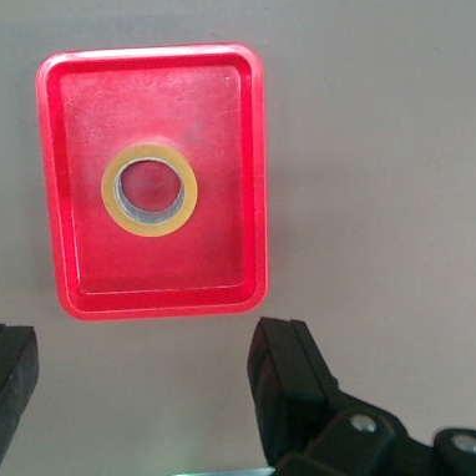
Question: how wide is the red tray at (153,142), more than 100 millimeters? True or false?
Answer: true

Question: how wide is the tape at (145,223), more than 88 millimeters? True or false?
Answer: true

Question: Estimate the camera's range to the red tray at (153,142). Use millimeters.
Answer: ~600 millimeters

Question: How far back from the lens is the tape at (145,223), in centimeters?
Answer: ~58.2 centimeters

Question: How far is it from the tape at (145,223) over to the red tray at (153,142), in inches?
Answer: ~4.0 inches

